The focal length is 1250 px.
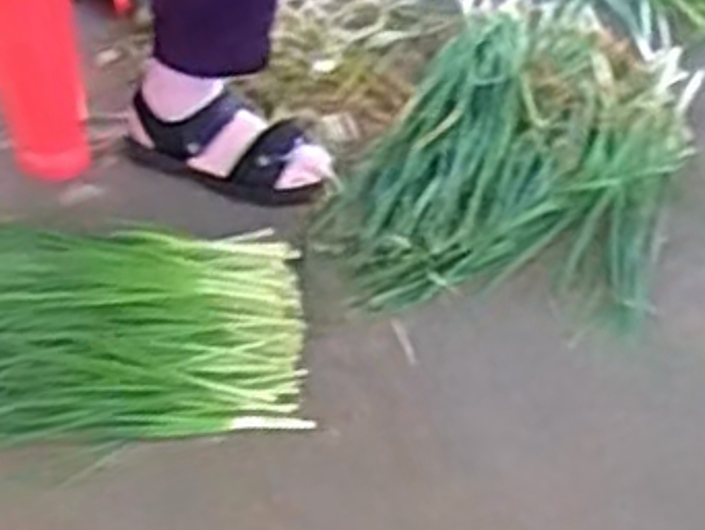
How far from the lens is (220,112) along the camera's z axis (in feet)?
4.33

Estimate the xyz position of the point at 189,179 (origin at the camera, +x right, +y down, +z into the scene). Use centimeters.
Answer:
(-17.7, -9.2, 134.0)

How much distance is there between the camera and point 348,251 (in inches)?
50.39

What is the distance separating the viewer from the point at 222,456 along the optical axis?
1095mm

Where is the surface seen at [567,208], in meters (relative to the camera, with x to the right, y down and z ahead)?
(0.212, -0.055, 1.342)

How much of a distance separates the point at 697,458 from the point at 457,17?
66.1 cm

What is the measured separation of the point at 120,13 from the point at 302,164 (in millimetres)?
398

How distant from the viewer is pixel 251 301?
114.4cm

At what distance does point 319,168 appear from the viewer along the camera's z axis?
1.34m

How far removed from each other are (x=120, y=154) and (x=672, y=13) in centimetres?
74.4

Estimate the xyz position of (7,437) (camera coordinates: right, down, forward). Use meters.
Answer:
(-0.309, 0.154, 1.079)

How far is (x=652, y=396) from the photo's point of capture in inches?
46.74

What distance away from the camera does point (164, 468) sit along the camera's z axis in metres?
1.08

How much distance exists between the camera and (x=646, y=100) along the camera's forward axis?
149.4 centimetres

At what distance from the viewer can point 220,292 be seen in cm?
114.2
